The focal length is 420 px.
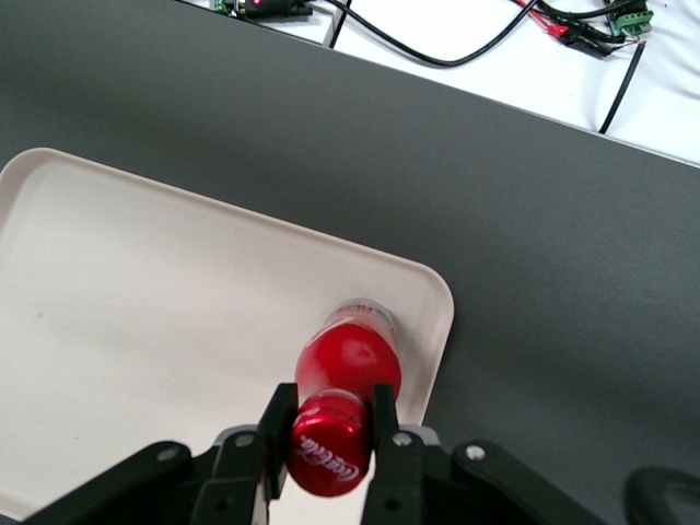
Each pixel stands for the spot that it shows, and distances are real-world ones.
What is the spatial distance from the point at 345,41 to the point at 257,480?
1.177 feet

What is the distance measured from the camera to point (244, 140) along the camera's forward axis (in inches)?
13.70

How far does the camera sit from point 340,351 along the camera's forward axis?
16.7cm

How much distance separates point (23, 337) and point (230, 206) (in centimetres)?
19.5

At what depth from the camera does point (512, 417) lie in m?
0.31

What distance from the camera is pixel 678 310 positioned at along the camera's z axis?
12.47 inches

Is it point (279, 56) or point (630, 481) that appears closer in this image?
point (630, 481)

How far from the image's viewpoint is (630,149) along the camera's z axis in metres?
0.33

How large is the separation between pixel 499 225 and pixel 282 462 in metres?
0.26

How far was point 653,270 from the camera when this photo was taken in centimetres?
32.1

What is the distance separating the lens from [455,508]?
97 mm

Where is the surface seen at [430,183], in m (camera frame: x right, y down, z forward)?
(0.060, -0.064, 0.337)

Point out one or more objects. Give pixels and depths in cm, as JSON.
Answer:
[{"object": "cream-white tray", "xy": [143, 305], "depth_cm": 33.3}, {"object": "coke bottle", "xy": [347, 365], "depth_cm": 16.1}]

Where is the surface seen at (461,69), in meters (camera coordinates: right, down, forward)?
(0.089, -0.164, 0.354)

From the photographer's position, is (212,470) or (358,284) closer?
(212,470)

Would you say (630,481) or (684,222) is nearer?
(630,481)

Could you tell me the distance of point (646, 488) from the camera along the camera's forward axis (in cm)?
29.9

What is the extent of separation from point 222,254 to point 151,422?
0.459 feet
